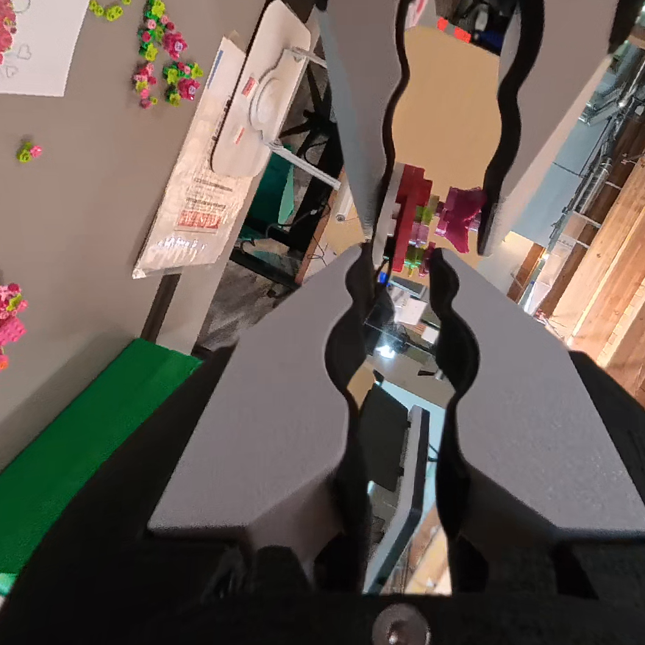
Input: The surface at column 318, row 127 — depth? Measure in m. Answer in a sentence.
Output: Relative to the camera, the surface at column 318, row 127 sits at a depth of 2.677 metres.
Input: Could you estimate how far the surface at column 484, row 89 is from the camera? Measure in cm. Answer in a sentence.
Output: The range from the camera to the surface at column 484, row 89 is 57.7 centimetres.
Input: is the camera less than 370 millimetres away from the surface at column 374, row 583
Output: no
